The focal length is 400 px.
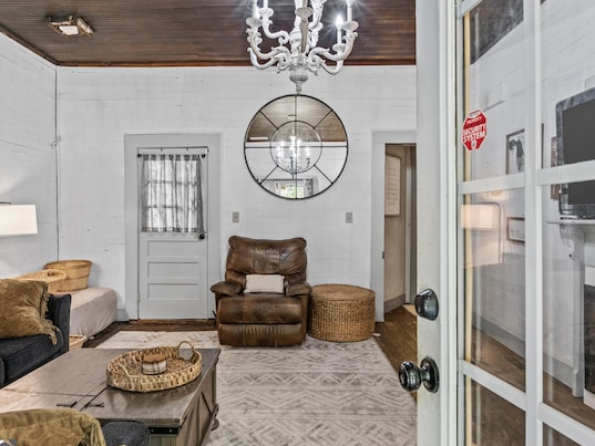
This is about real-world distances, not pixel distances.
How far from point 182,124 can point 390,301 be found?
3.46 metres

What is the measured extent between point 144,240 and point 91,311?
1006mm

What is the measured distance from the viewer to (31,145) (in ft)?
14.1

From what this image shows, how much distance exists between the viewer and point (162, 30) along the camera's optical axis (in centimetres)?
388

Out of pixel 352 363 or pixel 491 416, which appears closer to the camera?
pixel 491 416

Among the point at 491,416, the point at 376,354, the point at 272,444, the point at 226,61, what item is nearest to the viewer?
the point at 491,416

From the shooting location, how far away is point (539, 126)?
65 cm

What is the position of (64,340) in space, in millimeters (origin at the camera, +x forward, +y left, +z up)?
(2917, 1698, -858)

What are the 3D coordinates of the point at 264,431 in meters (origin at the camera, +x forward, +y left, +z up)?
(2.25, 0.19, -1.18)

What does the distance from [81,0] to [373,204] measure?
342 centimetres

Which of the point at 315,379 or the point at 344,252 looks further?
the point at 344,252

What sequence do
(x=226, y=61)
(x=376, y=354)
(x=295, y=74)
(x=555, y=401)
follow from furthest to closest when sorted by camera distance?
1. (x=226, y=61)
2. (x=376, y=354)
3. (x=295, y=74)
4. (x=555, y=401)

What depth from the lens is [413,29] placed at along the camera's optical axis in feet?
12.5

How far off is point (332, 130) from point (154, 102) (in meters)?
2.13

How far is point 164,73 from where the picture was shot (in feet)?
15.5

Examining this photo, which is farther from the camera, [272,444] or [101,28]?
[101,28]

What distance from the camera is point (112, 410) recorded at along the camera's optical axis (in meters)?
1.59

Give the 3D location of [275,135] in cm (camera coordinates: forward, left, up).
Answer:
(463, 26, 101)

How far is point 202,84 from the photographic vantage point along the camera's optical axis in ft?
15.4

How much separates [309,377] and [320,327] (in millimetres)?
951

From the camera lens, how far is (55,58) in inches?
179

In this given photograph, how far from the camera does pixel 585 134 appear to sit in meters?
0.57

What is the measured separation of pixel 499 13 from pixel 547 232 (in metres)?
0.43
